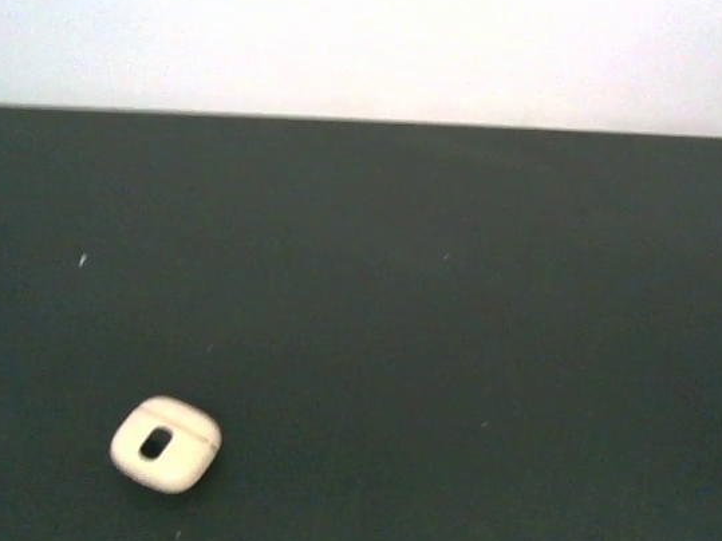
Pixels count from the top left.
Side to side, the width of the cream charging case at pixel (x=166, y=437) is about 0.052 metres.
